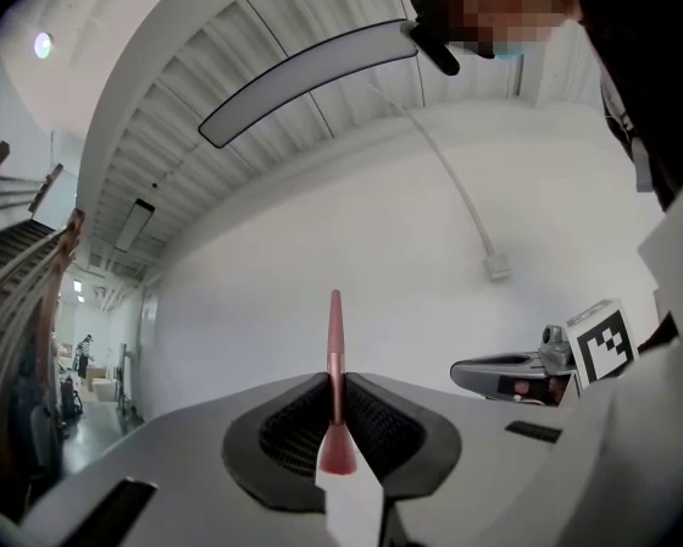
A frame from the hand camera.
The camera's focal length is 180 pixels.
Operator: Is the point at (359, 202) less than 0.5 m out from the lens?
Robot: no
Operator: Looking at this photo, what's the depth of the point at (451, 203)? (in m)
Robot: approx. 0.730 m
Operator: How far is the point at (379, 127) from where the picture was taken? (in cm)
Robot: approx. 107.4 cm
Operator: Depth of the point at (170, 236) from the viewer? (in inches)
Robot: approx. 76.6 in
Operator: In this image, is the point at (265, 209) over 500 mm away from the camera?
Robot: yes
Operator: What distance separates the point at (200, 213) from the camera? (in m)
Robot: approx. 1.729 m
